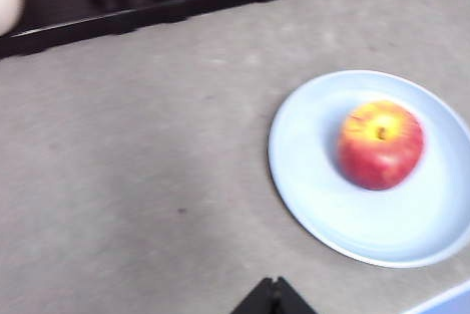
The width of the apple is 7.1 centimetres.
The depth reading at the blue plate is 40.6 centimetres.
